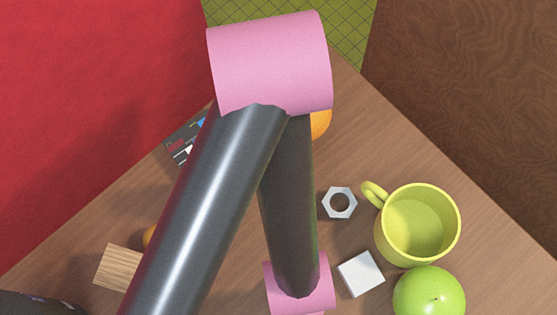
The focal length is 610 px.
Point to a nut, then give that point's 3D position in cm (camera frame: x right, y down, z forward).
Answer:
[344,194], at (8.2, 4.6, 76.0)

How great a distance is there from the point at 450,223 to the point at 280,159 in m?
0.423

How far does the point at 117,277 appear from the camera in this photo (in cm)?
68.7

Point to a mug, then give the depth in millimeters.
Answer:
[414,223], 760 millimeters

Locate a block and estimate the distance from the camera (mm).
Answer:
(360, 273), 727 mm

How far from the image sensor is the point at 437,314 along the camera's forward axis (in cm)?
66.2

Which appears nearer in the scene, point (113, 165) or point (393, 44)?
point (393, 44)

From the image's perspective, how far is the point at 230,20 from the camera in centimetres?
176.7

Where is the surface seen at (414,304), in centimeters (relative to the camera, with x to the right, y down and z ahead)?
(14.8, 16.0, 66.8)

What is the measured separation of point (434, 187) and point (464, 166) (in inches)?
22.16

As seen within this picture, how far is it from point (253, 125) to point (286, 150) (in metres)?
0.049

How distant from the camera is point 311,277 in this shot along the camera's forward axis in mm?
500

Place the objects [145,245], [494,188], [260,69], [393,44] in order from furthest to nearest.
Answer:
[494,188] → [393,44] → [145,245] → [260,69]

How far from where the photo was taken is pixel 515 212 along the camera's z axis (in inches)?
46.88

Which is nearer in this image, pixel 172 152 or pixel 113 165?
pixel 172 152

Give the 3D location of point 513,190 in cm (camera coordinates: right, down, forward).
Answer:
(43.3, 6.1, 113.3)

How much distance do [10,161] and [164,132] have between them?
1.573ft

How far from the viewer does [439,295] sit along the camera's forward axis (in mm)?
665

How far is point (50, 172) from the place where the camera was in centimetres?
133.1

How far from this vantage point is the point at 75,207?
5.119 feet
